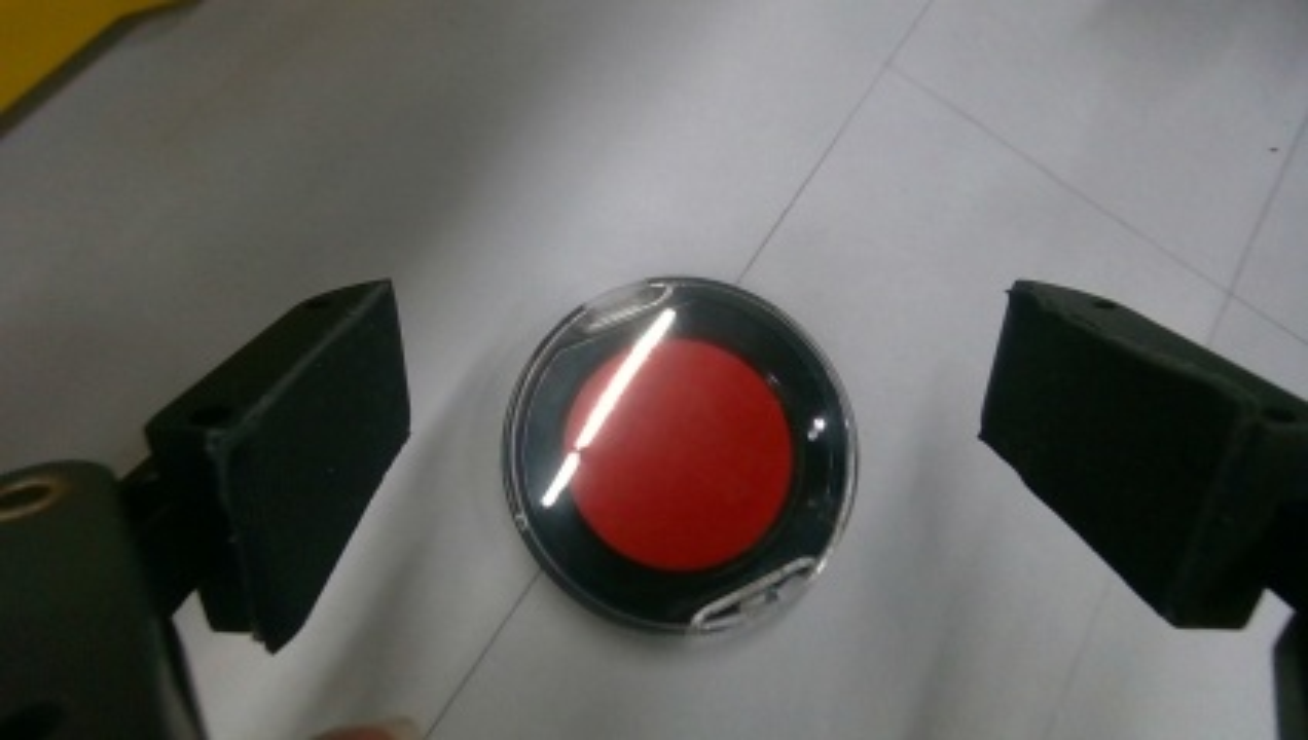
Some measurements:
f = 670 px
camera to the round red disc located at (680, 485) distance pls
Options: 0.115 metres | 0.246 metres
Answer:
0.115 metres
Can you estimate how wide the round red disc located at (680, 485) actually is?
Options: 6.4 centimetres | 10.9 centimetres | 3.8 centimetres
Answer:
3.8 centimetres
